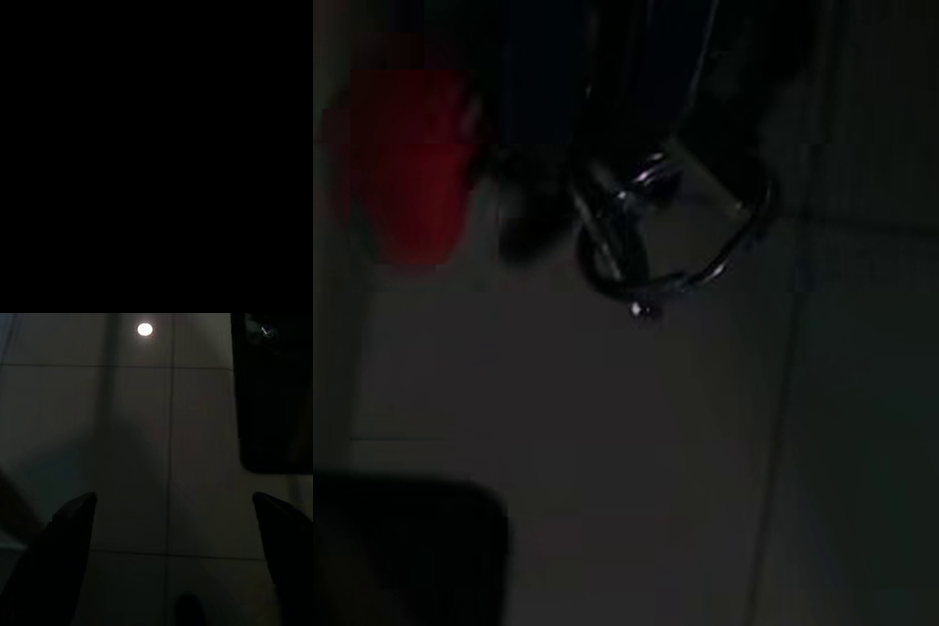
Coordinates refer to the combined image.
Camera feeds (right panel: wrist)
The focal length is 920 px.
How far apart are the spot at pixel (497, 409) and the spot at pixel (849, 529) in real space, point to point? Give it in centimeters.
about 32.3 cm

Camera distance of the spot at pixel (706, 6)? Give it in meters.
about 0.075 m

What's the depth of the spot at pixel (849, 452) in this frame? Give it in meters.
about 0.797 m

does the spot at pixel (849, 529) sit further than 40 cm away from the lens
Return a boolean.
true

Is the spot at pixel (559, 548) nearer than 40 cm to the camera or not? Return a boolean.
false

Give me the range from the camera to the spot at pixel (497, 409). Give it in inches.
about 27.5 in

